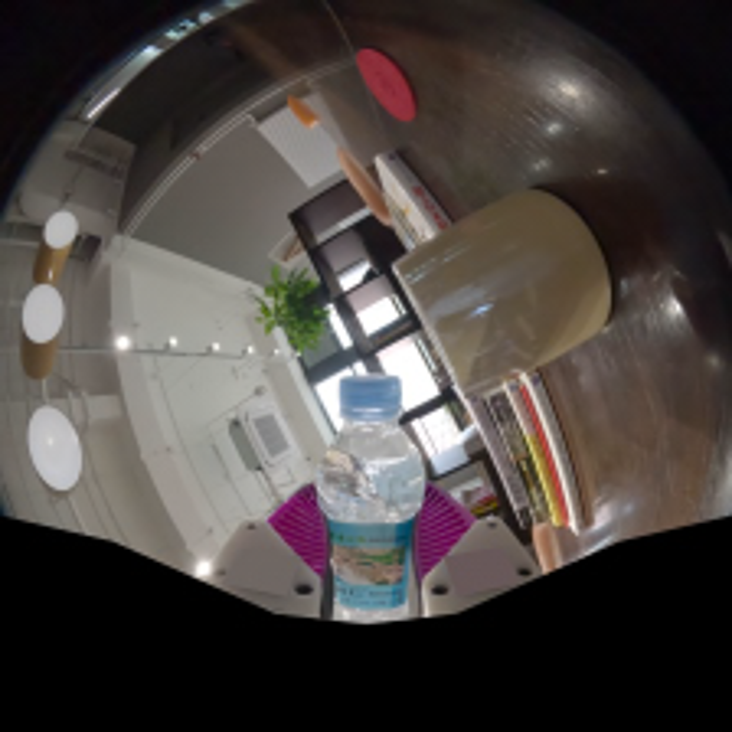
Find which of the spot at pixel (220, 233) and the spot at pixel (344, 210) lies farther from the camera.
1) the spot at pixel (344, 210)
2) the spot at pixel (220, 233)
Answer: 2
How long would a straight line from the spot at pixel (380, 243) to the spot at pixel (344, 210) be?
1) 0.61 meters
2) 0.31 meters
Answer: 1
the depth at the spot at pixel (397, 279)?
1) 0.72 meters
2) 0.35 meters
3) 1.48 meters
Answer: 3
I'd like the distance from the camera to the spot at pixel (439, 423).
1) 5.61 meters
2) 8.61 meters
3) 20.24 meters
4) 13.20 meters
Answer: 1
Verify: the spot at pixel (380, 243) has smaller depth from the camera than the spot at pixel (573, 240).
1) No
2) Yes
Answer: 1
Measure how far the spot at pixel (397, 279) and the spot at pixel (439, 423) are from each other.
1) 29.32 meters
2) 4.63 meters
3) 8.56 meters
4) 15.85 meters
Answer: 2
